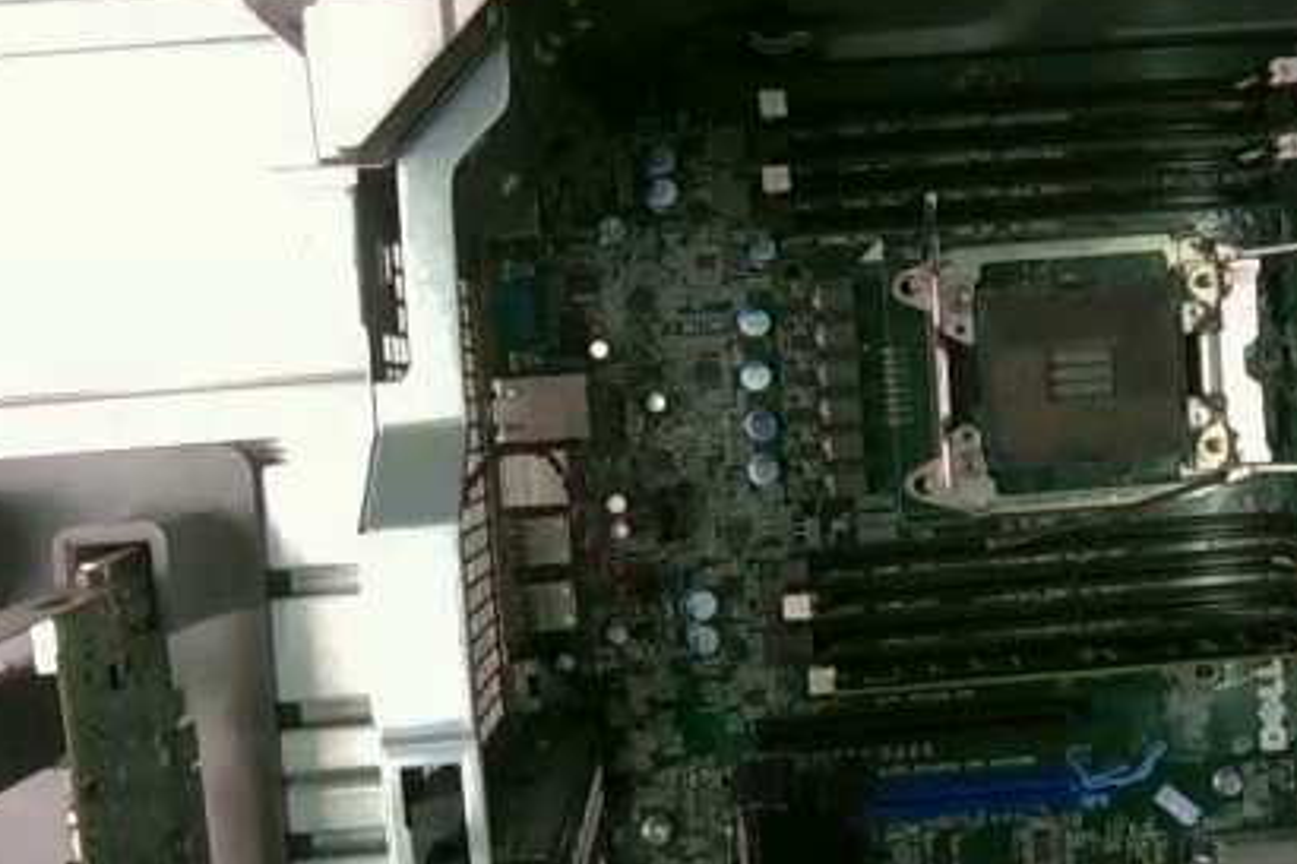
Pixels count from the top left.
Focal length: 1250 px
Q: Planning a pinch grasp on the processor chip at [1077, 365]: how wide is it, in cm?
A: around 5.9 cm
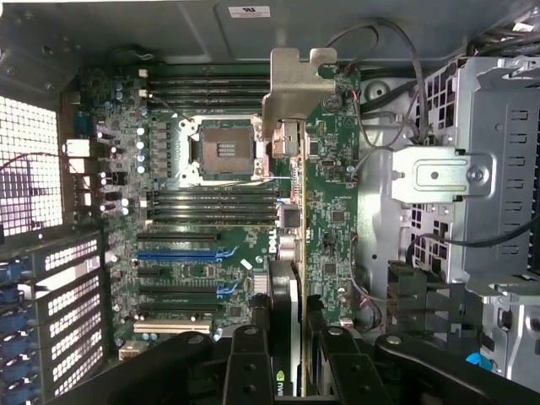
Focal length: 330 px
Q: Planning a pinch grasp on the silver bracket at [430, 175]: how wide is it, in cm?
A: around 4.7 cm
